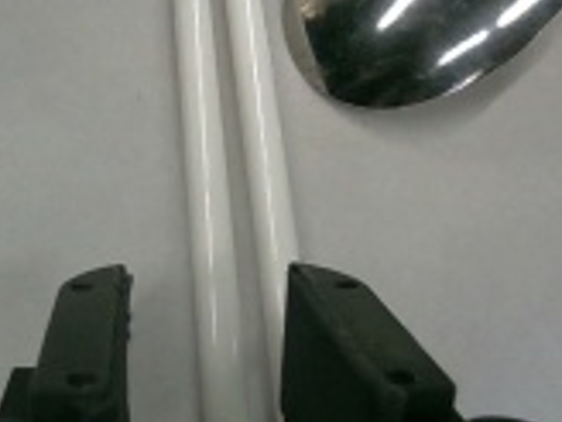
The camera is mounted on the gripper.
sensor-to-chopsticks near (x=210, y=224) distance: 0.125m.
distance from camera to the spot at pixel (x=512, y=231): 0.139m.
the spot at pixel (x=90, y=259) depth value: 0.119m.
closer: the spot at pixel (x=358, y=385) or the spot at pixel (x=556, y=337): The spot at pixel (x=358, y=385).
depth reading for the spot at pixel (x=104, y=90): 0.125m.
the spot at pixel (x=419, y=114) distance from viewpoint: 0.139m.
